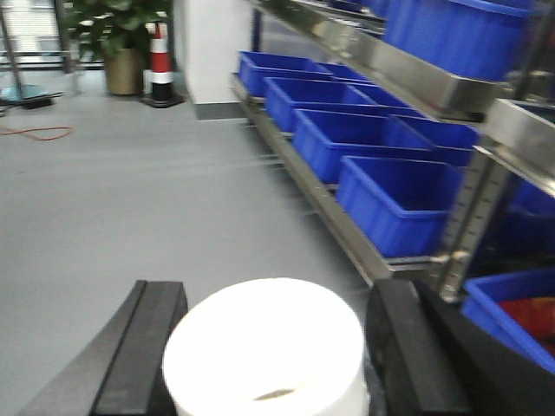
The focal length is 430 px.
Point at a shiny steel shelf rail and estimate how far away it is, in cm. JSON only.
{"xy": [367, 259], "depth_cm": 124.3}
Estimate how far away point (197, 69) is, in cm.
253.7
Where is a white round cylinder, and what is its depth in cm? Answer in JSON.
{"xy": [270, 347], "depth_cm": 11.3}
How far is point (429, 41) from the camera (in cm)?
100.2
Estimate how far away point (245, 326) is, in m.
0.114
